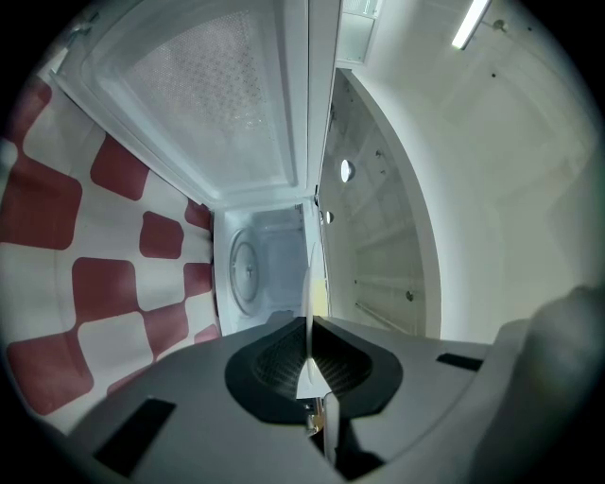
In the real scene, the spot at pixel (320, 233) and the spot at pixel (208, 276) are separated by 26.3 centimetres, point to point.
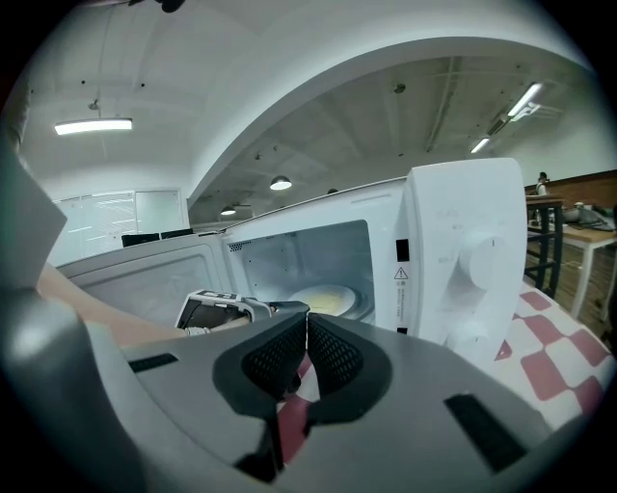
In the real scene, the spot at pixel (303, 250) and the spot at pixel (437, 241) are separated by 42.9 centimetres, point to point.
